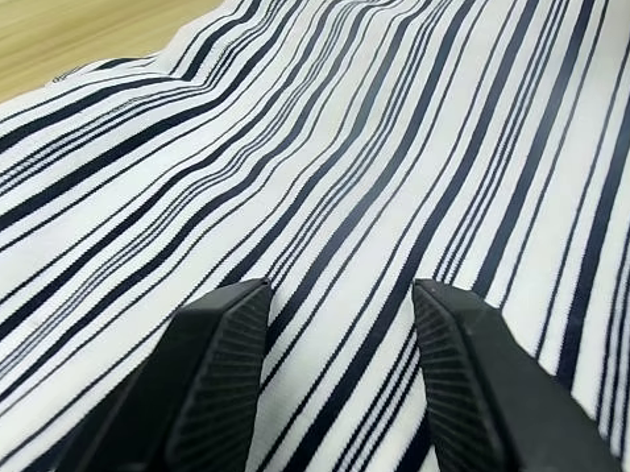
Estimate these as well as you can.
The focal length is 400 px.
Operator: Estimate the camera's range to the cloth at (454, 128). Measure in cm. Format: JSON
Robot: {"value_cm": 14.2}
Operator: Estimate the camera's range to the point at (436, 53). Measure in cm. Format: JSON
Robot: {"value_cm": 16.1}
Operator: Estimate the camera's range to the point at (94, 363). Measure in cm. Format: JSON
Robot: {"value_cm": 9.7}
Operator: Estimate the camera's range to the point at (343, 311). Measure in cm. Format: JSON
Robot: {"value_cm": 10.1}
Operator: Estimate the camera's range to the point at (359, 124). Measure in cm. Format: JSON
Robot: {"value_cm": 14.8}
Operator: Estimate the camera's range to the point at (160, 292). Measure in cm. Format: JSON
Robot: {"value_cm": 10.7}
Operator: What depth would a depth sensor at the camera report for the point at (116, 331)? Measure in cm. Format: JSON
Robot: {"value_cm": 10.1}
